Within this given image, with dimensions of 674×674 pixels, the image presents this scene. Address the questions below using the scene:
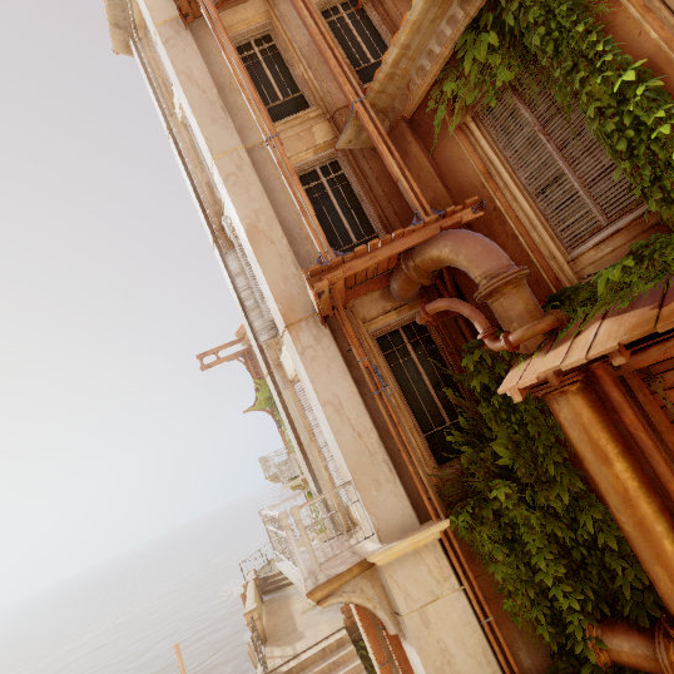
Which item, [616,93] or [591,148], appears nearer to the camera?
[616,93]

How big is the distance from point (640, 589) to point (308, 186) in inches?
329

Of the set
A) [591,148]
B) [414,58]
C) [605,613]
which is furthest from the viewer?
[414,58]

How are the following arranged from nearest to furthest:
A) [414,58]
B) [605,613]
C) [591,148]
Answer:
[591,148] < [605,613] < [414,58]

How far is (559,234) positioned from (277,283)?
4.48m

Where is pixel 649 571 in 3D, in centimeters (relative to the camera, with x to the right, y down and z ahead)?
(341, 257, 443)

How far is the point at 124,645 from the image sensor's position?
60.4m

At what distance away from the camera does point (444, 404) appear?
23.6 ft

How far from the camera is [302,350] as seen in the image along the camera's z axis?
695 cm

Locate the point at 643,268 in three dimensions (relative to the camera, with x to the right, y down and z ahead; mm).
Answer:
(3059, -680, 4091)

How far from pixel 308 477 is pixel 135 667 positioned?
192ft

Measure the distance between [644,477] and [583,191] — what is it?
3499mm

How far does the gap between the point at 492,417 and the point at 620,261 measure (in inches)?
105

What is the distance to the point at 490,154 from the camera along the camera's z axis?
5951 mm

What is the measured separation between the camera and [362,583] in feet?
19.7

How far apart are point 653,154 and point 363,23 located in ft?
26.1

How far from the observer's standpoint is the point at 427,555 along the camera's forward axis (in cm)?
597

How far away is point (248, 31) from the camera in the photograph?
9.30 metres

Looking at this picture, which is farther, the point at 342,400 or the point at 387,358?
the point at 387,358

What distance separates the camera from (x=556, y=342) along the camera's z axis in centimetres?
456

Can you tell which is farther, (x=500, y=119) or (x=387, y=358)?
(x=387, y=358)

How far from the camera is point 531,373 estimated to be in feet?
14.5

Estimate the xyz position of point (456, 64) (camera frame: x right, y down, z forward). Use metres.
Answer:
(1.73, -3.95, 5.89)
